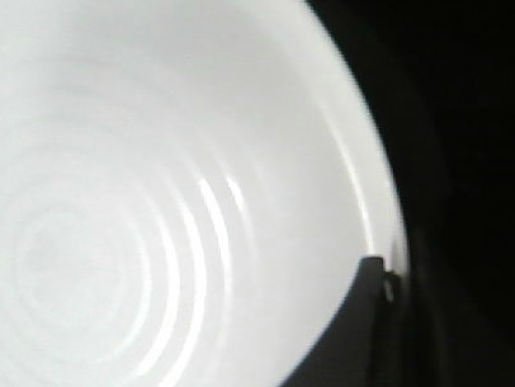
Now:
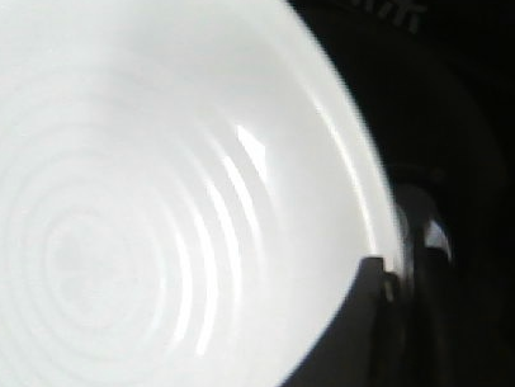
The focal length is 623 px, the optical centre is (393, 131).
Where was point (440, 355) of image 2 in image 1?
on the gripper
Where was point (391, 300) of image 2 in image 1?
on the gripper
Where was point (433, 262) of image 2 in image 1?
on the gripper
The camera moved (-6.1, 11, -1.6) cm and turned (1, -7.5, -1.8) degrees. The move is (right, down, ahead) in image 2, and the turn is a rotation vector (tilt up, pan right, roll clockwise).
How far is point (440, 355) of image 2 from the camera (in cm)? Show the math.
Same point in image 1: it moves with the camera, so can't triangulate
Estimated depth ≈ 7.9 cm
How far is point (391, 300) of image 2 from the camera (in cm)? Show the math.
Same point in image 1: it moves with the camera, so can't triangulate
Estimated depth ≈ 9.4 cm
